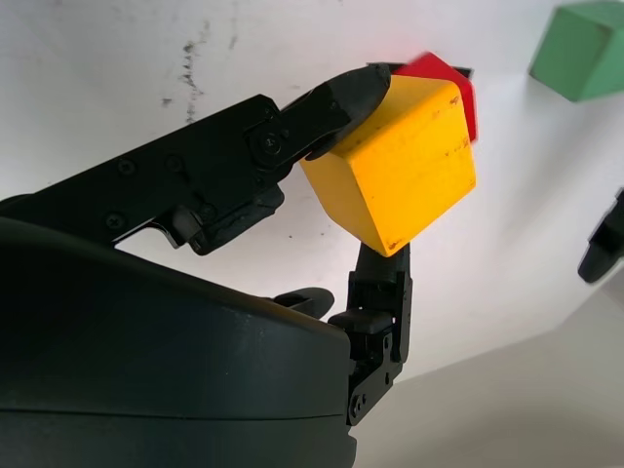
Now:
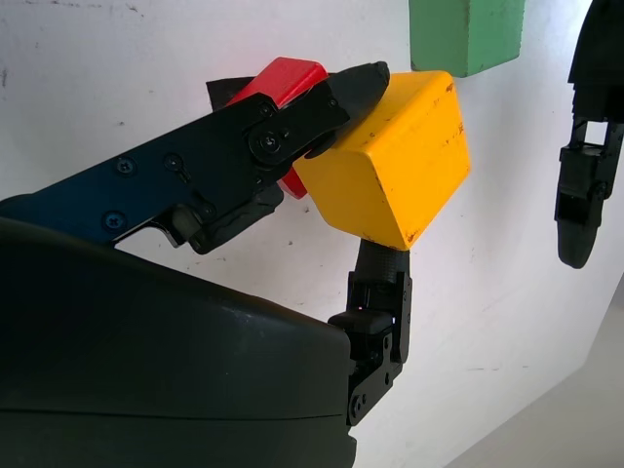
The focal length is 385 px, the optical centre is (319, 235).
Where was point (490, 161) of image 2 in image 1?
[554, 160]
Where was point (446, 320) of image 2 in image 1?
[461, 274]
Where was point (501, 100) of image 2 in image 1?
[588, 112]
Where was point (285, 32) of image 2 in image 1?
[438, 31]
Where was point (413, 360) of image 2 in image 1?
[424, 297]
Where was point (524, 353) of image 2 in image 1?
[509, 312]
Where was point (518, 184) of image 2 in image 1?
[568, 182]
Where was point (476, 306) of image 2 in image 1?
[489, 269]
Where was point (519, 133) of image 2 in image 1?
[589, 141]
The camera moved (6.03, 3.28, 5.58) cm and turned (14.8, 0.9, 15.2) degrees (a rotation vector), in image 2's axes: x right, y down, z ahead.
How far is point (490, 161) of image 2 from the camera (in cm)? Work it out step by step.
Match in image 1: (554, 160)
Lens distortion: small
Corrected for the turn = (554, 160) rotated by (-14.8, -0.9, -15.2) degrees = (524, 204)
Shift in y = 204 - 161 = 43 px
Pixels from centre = 204 - 235 = -31 px
Depth = (focal length · move down - pixels from centre · move ahead) / shift = (385 · 3.28 - (-31) · 5.58) / 43 = (1262.8 - (-172.98)) / 43 = 1435.78 / 43 = 33.4 cm
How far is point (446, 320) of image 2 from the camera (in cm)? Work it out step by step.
Match in image 1: (461, 274)
Lens distortion: small
Corrected for the turn = (461, 274) rotated by (-14.8, -0.9, -15.2) degrees = (480, 337)
Shift in x = 480 - 446 = 34 px
Pixels from centre = 480 - 319 = 161 px
Depth = (focal length · move right - pixels from centre · move ahead) / shift = (385 · 6.03 - 161 · 5.58) / 34 = (2321.55 - 898.38) / 34 = 1423.17 / 34 = 41.9 cm
